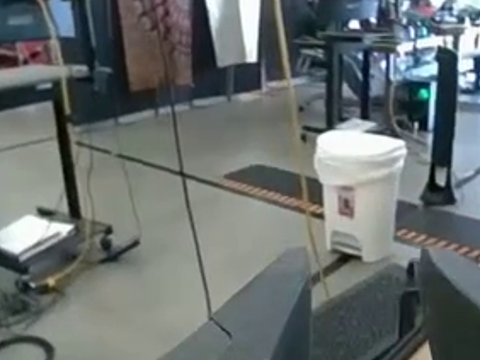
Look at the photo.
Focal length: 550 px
* **the white bin at (358, 191) length estimate:** 0.7 metres
* **the white bin at (358, 191) width (real):** 0.4 metres
